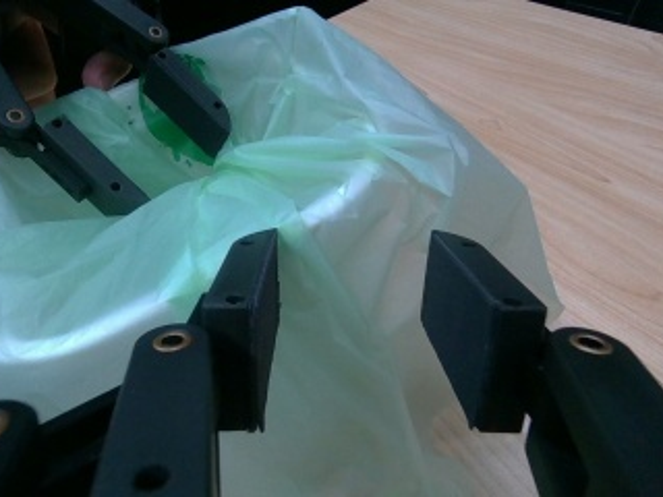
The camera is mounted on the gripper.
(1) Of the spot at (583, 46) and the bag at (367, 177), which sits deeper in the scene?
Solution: the spot at (583, 46)
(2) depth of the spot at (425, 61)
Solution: 46.3 cm
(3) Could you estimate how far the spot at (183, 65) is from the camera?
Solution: 16.7 cm
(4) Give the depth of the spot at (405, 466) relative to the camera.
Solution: 16.8 cm
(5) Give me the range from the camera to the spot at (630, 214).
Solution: 28.9 cm
